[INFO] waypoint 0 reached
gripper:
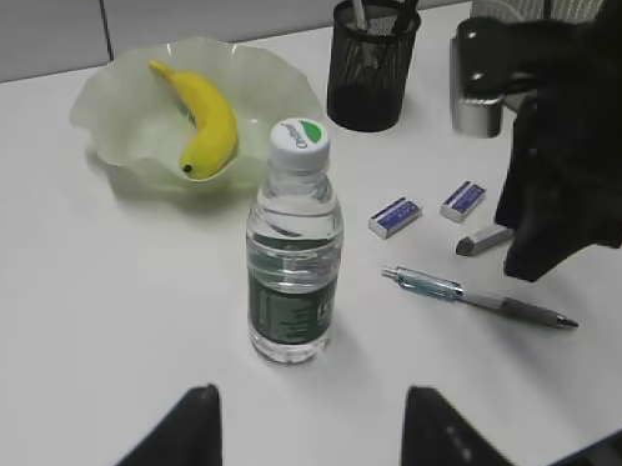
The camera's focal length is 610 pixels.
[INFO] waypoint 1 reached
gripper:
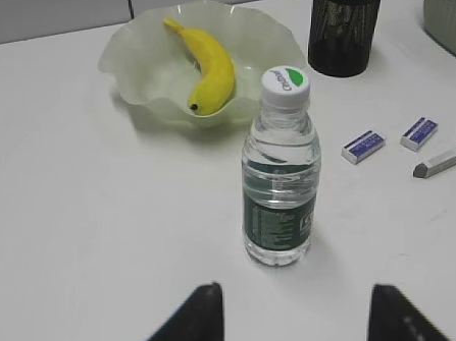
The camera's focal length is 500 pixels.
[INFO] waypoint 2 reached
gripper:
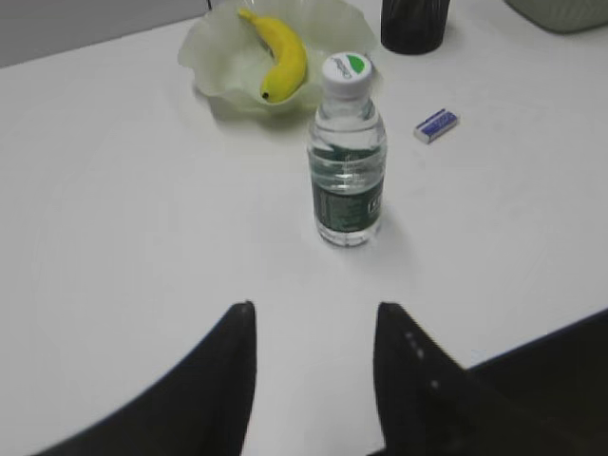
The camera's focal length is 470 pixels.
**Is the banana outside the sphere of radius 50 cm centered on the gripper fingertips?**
no

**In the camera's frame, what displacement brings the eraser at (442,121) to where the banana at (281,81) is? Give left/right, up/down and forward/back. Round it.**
left 16 cm, up 4 cm and back 0 cm

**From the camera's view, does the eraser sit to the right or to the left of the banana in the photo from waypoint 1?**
right

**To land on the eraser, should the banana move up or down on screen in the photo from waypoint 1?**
down

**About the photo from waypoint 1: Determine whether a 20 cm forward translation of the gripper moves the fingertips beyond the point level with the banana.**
no

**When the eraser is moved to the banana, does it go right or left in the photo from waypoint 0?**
left

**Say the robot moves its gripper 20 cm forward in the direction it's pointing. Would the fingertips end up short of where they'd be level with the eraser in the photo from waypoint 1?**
yes

